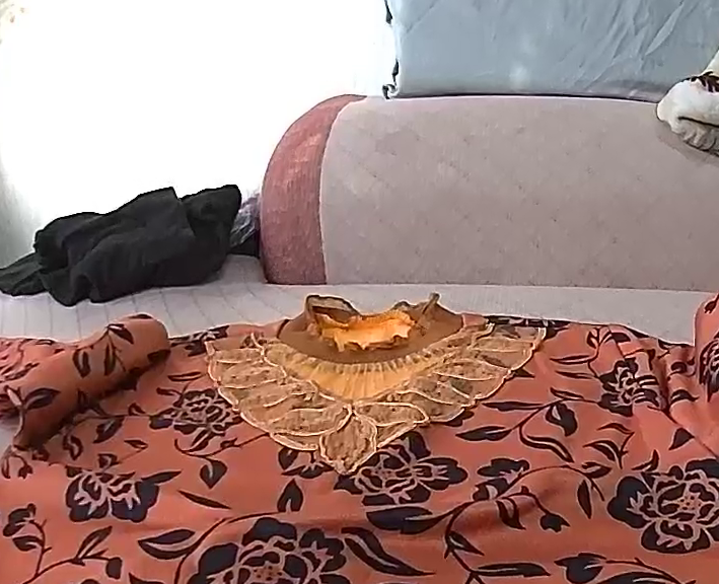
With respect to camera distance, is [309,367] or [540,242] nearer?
[309,367]

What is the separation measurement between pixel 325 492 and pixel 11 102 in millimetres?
1203

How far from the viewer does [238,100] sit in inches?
40.09

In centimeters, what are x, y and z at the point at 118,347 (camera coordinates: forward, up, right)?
(45.8, -3.3, -18.7)

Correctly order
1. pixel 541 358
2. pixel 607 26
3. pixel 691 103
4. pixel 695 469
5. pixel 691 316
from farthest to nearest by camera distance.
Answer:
pixel 607 26, pixel 691 103, pixel 691 316, pixel 541 358, pixel 695 469

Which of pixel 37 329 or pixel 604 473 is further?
pixel 37 329

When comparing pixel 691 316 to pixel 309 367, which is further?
pixel 691 316

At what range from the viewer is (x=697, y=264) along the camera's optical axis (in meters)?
0.63

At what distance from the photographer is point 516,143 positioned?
694mm

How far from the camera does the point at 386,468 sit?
313mm

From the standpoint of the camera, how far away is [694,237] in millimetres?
632

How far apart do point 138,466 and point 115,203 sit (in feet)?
2.96

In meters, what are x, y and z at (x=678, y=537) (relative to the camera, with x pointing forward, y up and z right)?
(0.229, -0.103, 0.138)

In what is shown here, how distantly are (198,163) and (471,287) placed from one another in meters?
0.62

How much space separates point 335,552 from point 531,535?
84 millimetres

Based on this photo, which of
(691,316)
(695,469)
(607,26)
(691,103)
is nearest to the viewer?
(695,469)

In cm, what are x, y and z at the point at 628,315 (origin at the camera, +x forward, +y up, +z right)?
(54.1, -1.5, 24.6)

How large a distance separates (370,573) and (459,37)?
729 mm

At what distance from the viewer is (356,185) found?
725mm

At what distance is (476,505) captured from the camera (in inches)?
10.37

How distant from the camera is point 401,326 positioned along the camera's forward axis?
0.51 m

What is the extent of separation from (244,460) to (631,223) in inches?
20.10

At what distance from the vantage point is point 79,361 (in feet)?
1.39
